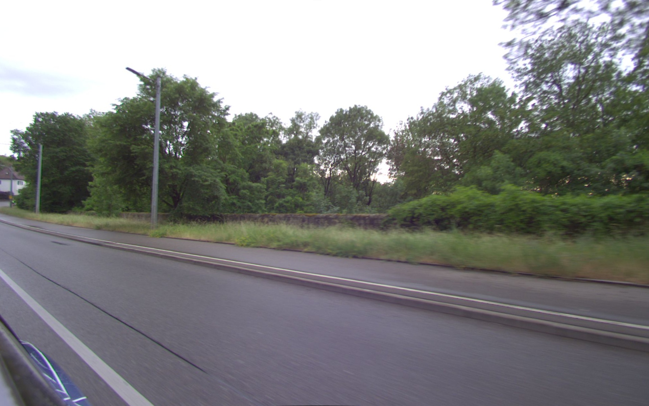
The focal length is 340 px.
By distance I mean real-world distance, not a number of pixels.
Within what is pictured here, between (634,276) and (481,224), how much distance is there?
5.88 metres

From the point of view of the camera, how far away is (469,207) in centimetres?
1186

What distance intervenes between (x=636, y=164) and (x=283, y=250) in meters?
19.1

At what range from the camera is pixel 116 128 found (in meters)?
20.5

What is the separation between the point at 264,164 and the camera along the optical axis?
1453 inches

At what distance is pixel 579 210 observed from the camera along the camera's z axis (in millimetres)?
9871

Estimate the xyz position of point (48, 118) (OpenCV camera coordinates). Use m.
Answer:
(-38.32, -11.44, 47.69)

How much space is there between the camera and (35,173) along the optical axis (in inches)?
1762

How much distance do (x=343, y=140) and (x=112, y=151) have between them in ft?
92.2

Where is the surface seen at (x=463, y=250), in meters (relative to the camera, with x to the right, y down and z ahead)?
(3.38, 1.10, 7.88)

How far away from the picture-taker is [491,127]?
1000 inches

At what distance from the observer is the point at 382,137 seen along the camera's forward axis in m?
40.7

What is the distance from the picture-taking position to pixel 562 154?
2009 centimetres

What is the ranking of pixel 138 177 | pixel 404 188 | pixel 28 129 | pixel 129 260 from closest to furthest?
1. pixel 129 260
2. pixel 138 177
3. pixel 404 188
4. pixel 28 129

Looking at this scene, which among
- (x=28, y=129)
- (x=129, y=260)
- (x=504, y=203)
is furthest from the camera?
(x=28, y=129)

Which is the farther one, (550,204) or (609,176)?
(609,176)

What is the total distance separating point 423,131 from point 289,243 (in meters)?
26.1

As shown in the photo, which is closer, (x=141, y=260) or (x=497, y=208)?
(x=141, y=260)

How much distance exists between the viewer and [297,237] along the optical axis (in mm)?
12363

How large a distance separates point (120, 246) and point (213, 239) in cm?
338

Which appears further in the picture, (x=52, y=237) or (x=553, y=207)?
(x=52, y=237)

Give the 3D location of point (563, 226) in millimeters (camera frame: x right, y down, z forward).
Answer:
(7299, 702, 10092)

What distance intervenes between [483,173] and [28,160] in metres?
57.8
